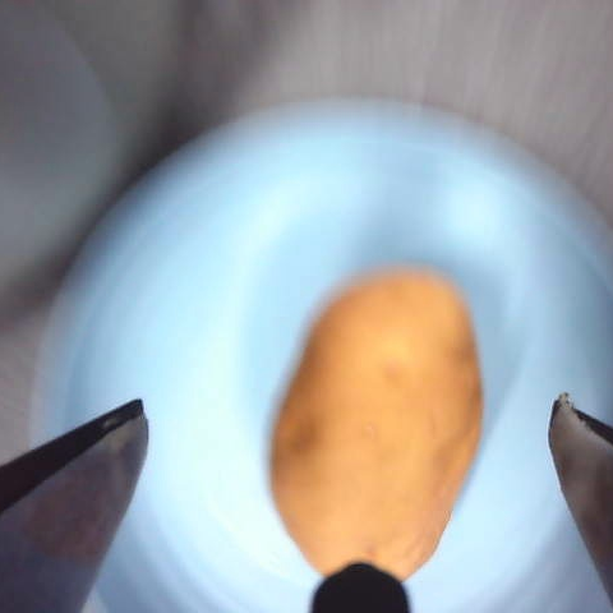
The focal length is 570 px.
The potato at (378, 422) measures 2.4 in across.
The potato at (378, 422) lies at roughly 6.2 in from the camera.
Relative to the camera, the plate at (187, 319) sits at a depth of 8.7 in.
